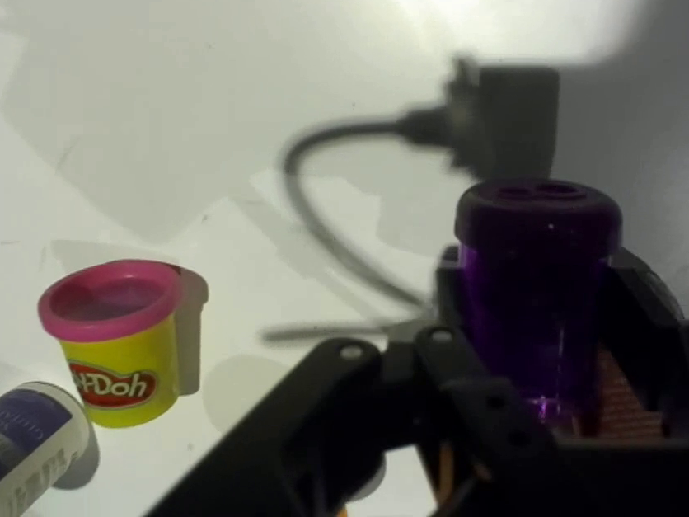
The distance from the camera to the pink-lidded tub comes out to 22.8cm.
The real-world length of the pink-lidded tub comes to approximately 6.7cm.
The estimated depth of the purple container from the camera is 15.0cm.
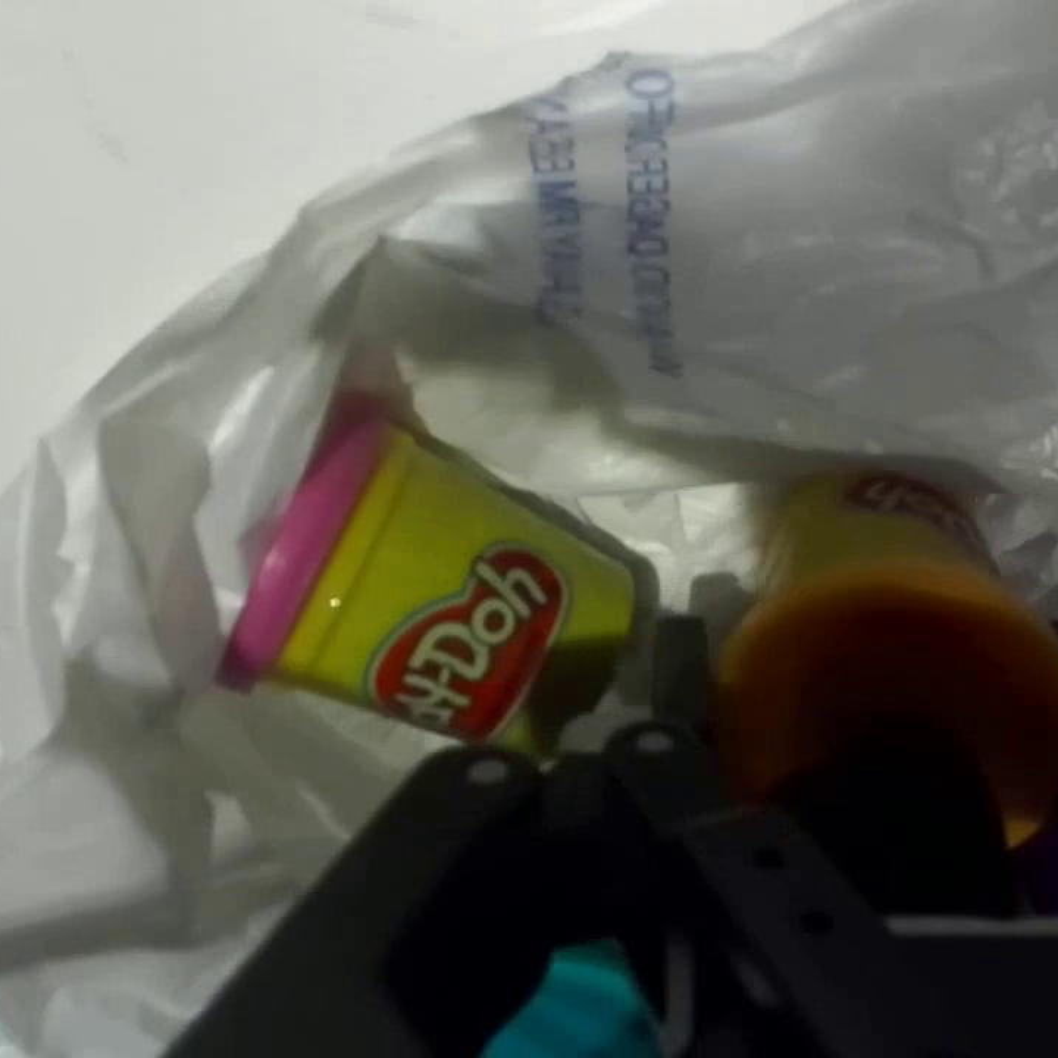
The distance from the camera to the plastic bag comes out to 14.7cm.
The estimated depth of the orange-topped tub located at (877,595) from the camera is 13.9cm.
